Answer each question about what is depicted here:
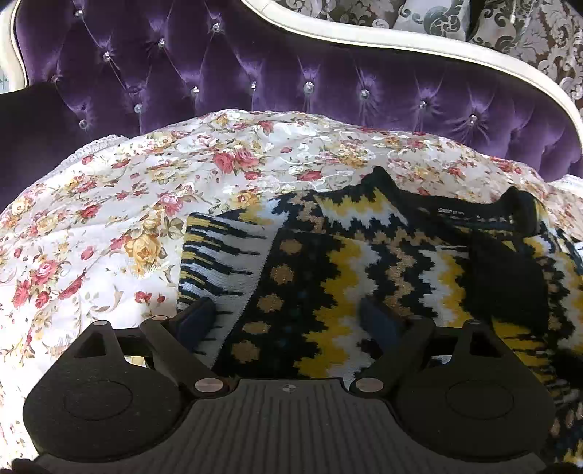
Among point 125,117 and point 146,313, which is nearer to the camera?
point 146,313

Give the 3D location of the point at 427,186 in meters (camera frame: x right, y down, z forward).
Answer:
(0.144, -0.059, 0.250)

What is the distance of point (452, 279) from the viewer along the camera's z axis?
0.462 ft

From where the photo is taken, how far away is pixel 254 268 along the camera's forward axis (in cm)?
14.7

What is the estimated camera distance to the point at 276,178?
24.3 centimetres

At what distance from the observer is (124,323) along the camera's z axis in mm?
127

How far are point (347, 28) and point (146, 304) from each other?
46.8 centimetres

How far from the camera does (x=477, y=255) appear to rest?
14.8cm

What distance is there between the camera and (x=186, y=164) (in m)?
0.263

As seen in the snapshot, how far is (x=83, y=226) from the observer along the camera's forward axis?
18.7 centimetres

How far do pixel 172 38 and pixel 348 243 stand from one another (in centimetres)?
43.4

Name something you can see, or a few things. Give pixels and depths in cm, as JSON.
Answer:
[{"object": "purple tufted sofa", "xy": [255, 73], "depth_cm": 37.3}, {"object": "small knitted sweater", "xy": [364, 263], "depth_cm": 15.1}, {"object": "floral cover", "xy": [109, 226], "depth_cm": 18.9}]

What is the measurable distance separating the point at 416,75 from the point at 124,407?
48.1 centimetres

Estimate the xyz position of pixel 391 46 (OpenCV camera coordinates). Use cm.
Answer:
(16.6, -31.7, 32.9)

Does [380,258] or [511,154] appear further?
[511,154]

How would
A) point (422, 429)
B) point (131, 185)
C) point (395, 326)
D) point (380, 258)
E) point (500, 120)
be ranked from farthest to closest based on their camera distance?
point (500, 120), point (131, 185), point (380, 258), point (395, 326), point (422, 429)

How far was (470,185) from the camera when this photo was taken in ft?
0.858

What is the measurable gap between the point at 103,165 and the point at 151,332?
287 millimetres
